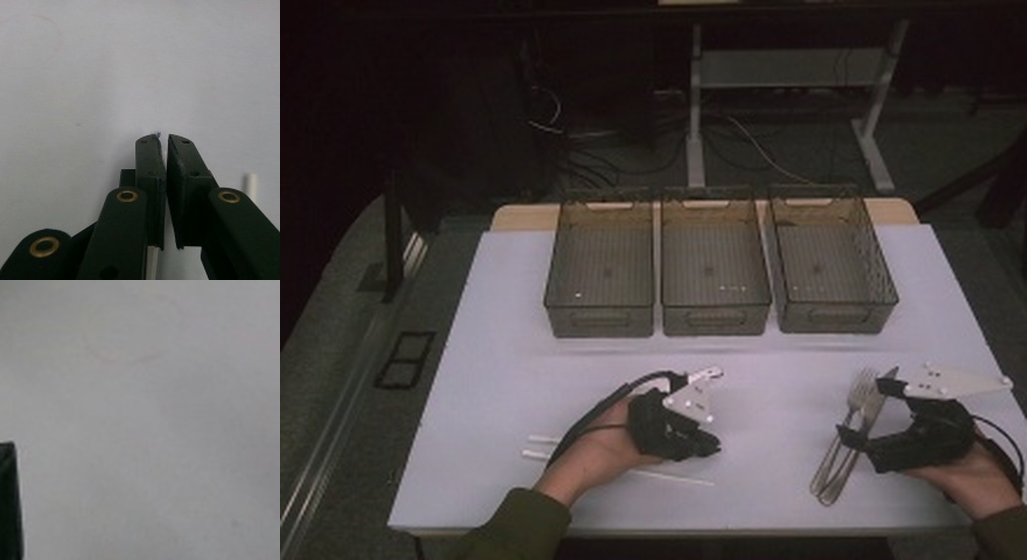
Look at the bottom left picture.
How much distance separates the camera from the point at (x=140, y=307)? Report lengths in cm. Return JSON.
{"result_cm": 21.3}
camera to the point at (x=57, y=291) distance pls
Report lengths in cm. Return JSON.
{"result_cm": 23.1}
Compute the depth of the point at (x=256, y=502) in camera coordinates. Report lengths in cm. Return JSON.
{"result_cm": 15.1}
